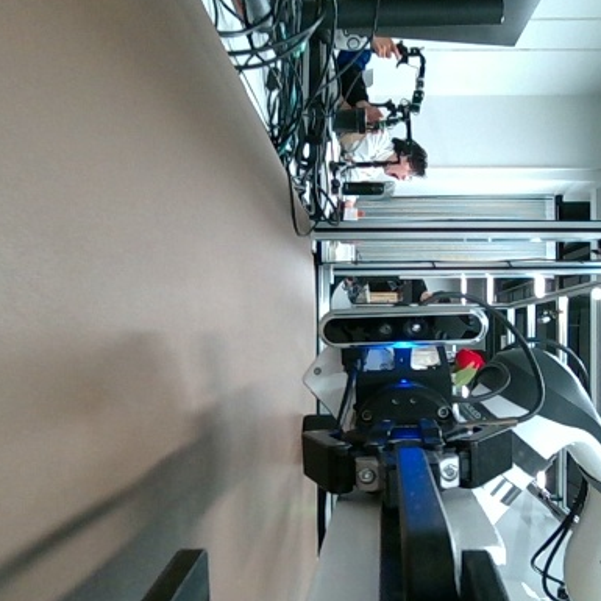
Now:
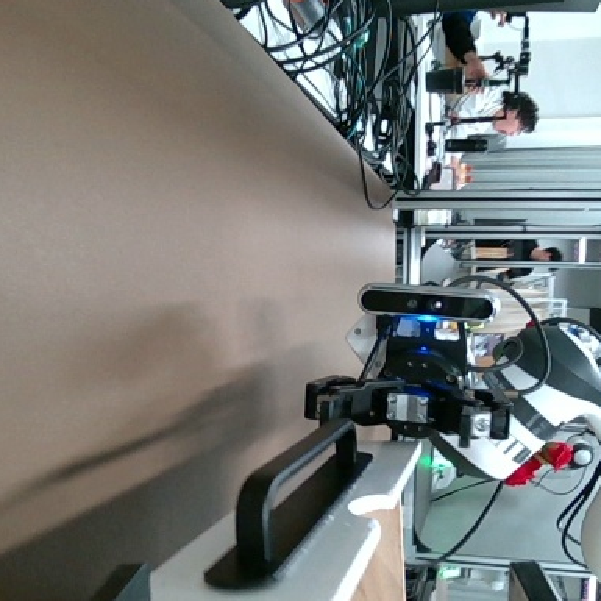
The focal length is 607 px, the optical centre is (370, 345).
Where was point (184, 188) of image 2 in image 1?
[151, 160]
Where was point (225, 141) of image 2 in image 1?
[186, 119]
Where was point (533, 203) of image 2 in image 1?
[453, 234]
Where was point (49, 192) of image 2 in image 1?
[8, 114]
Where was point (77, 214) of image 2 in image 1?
[40, 155]
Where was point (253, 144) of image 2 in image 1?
[209, 132]
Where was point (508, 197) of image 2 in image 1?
[428, 228]
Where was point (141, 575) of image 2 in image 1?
on the gripper
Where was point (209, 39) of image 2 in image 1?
out of view
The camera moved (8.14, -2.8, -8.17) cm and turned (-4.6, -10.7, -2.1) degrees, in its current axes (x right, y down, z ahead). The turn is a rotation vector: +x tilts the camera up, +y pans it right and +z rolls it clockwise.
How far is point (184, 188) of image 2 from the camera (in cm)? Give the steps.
Same point in image 1: (151, 160)
Lens distortion: small
With the camera's turn undone = (151, 160) rotated by (4.6, 10.7, 2.1) degrees = (276, 110)
Shift in x = 276 − 184 = 92 px
Pixels from centre = 276 − 370 = -94 px
Depth = (focal length × move right − pixels from centre × move ahead) ÷ shift = (607 × 8.14 − (-94) × (-8.17)) ÷ 92 = (4940.98 − 767.98) ÷ 92 = 4173 ÷ 92 = 45.4 cm
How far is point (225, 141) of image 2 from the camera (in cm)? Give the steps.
Same point in image 1: (186, 119)
Lens distortion: small
With the camera's turn undone = (186, 119) rotated by (4.6, 10.7, 2.1) degrees = (310, 67)
Shift in x = 310 − 225 = 85 px
Pixels from centre = 310 − 370 = -60 px
Depth = (focal length × move right − pixels from centre × move ahead) ÷ shift = (607 × 8.14 − (-60) × (-8.17)) ÷ 85 = (4940.98 − 490.2) ÷ 85 = 4450.78 ÷ 85 = 52.4 cm
